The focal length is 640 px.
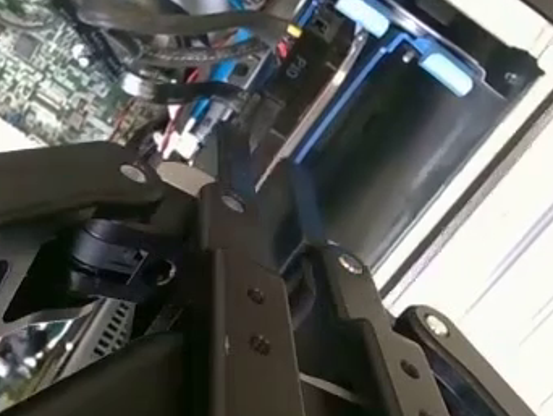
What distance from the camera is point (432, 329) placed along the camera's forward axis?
118mm

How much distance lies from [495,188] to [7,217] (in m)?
0.33

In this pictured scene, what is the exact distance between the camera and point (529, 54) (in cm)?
18.1

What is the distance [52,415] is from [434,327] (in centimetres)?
7.4

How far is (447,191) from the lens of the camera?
199mm

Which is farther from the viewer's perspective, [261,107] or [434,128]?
[434,128]

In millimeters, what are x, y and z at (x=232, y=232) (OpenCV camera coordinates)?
(-8, 4, 112)

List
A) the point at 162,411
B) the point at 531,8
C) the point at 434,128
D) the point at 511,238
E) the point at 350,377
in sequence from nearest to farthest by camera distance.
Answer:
the point at 162,411 → the point at 350,377 → the point at 531,8 → the point at 434,128 → the point at 511,238

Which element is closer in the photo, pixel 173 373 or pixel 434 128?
pixel 173 373

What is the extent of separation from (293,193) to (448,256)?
26.3 cm

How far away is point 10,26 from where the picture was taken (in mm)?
324

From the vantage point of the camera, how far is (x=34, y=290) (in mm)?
100

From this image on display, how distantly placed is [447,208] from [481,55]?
46 mm

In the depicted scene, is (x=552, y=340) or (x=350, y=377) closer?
(x=350, y=377)

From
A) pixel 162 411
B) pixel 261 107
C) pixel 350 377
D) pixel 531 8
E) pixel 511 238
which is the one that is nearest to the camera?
pixel 162 411

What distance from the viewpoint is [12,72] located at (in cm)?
33.4

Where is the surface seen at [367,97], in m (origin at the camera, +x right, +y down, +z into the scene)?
(0.048, -0.058, 0.343)

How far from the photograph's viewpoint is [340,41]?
0.20m

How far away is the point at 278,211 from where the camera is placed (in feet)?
0.47

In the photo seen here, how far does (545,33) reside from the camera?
0.585ft

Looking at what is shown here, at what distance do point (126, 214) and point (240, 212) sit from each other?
0.076 ft

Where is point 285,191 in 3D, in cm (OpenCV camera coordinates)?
(0.2, -0.4, 14.7)

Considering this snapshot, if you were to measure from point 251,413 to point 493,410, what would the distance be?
4.9cm
